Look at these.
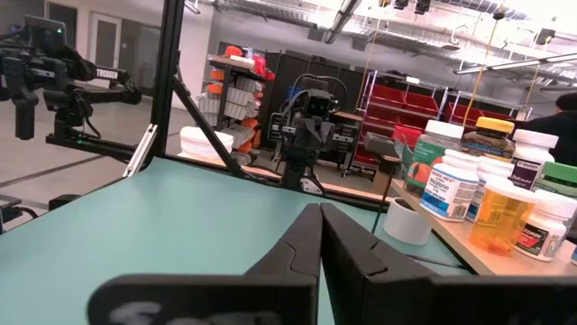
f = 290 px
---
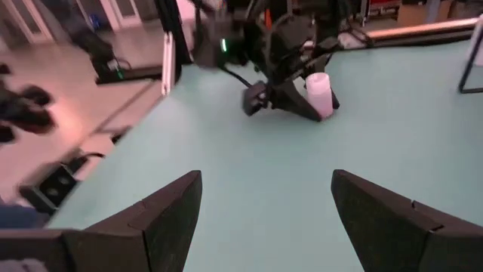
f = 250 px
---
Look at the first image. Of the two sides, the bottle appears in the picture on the right.
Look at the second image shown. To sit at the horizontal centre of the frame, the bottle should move left.
